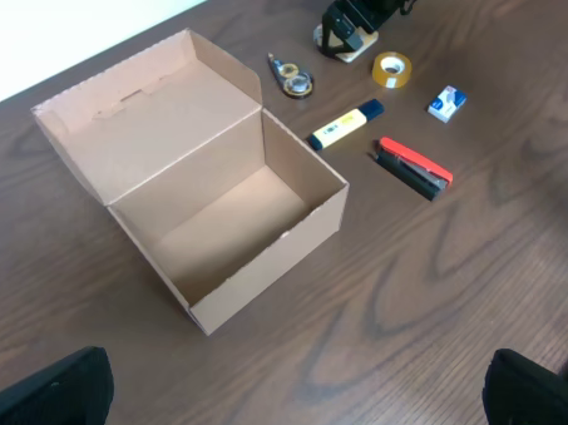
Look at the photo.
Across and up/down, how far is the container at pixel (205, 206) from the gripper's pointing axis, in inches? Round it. 4 left and 5 down
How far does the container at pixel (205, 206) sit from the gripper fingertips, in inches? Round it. 16
